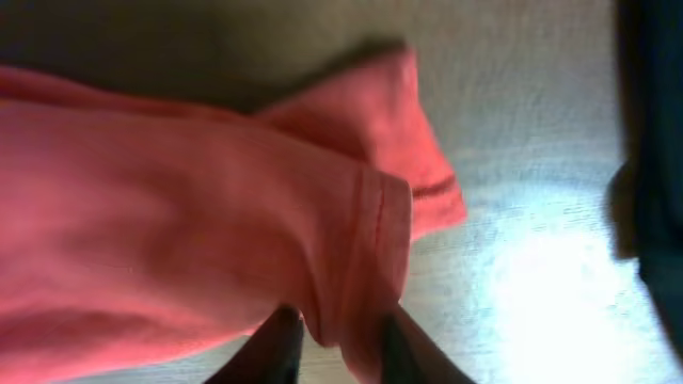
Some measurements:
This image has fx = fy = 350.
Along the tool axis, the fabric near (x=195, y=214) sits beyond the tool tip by 46 millimeters.
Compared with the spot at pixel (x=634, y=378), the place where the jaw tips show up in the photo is higher.
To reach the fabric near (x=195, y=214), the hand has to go left.
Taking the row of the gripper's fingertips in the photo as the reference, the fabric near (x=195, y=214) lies above it.
